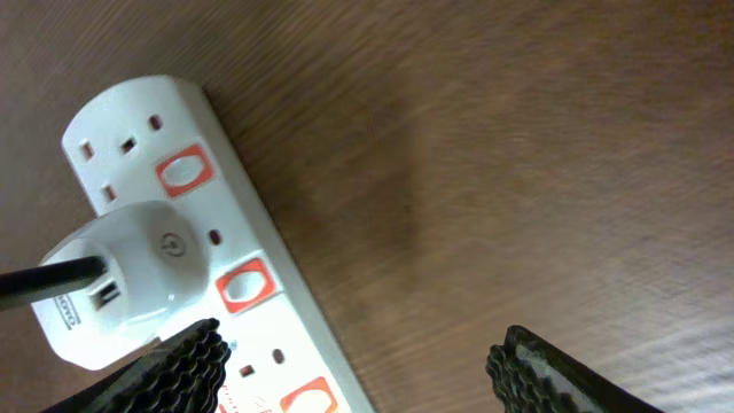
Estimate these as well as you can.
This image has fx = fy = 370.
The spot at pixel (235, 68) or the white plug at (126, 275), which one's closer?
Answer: The white plug at (126, 275) sits closer.
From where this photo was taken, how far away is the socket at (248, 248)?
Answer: 152 mm from the camera.
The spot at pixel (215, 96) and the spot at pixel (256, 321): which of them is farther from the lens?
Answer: The spot at pixel (215, 96) sits farther back.
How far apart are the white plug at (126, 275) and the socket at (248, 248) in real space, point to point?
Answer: Best guess: 43 mm.
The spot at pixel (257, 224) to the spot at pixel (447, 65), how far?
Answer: Around 101 mm.
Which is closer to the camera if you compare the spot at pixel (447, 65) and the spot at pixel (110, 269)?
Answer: The spot at pixel (110, 269).
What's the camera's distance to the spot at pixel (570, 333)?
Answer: The camera is 140 mm from the spot at pixel (570, 333).
